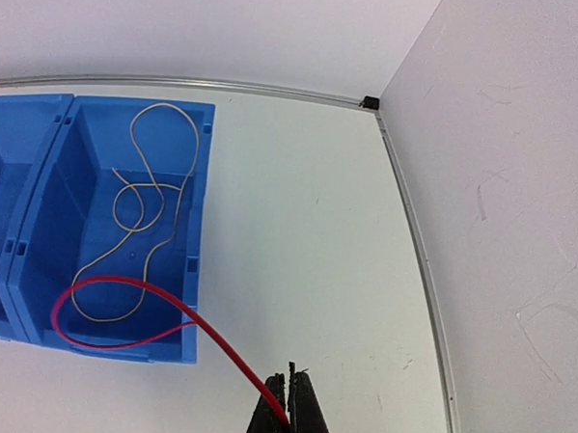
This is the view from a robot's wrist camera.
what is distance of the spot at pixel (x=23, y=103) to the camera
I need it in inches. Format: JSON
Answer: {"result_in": 10.1}
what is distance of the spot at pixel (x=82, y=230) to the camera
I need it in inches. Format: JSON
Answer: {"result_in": 12.6}
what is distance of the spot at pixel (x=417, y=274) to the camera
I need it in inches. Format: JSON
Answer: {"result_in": 16.4}
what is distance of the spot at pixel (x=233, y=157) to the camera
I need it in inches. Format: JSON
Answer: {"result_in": 16.9}
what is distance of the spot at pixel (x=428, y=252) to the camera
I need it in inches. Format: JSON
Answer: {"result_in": 17.8}
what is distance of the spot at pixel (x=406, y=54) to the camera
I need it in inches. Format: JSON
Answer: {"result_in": 20.1}
